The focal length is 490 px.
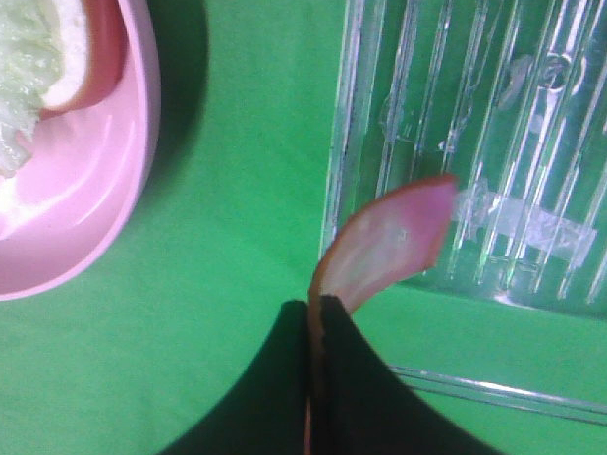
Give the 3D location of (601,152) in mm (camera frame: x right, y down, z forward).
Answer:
(106, -27, 175)

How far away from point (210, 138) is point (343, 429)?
0.15 metres

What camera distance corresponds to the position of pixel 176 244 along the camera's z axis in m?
0.23

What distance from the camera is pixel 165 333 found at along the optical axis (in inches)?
9.97

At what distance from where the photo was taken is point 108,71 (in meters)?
0.17

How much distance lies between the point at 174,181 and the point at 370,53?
0.10m

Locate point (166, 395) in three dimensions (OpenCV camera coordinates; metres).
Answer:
(-0.075, 0.092, 0.274)

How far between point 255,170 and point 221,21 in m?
0.06

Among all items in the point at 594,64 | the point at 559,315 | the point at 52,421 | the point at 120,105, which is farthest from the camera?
the point at 52,421

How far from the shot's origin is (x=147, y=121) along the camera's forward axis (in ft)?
0.53

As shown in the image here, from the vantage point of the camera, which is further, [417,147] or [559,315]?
[559,315]

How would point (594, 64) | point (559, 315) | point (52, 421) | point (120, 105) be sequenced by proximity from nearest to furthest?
point (594, 64)
point (120, 105)
point (559, 315)
point (52, 421)

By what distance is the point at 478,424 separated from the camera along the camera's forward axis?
0.25 meters

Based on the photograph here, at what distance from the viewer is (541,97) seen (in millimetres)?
169

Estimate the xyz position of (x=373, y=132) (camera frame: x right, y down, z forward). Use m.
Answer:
(0.026, -0.036, 0.184)

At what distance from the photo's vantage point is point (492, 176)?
0.606 feet

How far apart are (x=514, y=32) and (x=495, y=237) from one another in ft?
0.25

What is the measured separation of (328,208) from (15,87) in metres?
0.12

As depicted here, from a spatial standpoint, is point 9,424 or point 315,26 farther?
point 9,424

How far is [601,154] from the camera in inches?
6.92

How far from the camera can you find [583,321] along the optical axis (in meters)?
0.21

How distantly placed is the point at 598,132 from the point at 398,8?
0.08m
